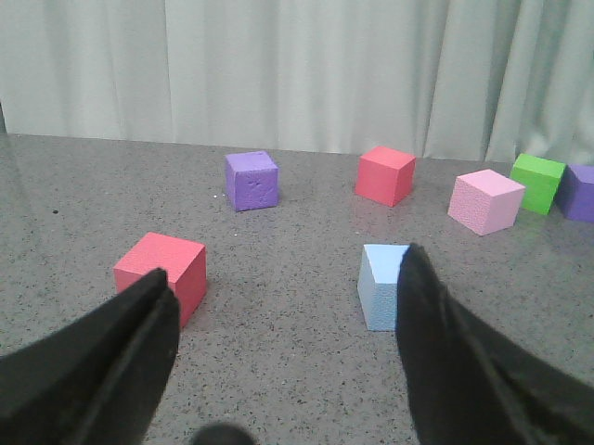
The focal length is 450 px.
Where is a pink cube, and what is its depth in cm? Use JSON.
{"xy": [182, 257], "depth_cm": 42.0}
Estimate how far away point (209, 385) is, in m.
0.374
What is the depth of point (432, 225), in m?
0.612
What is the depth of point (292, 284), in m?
0.490
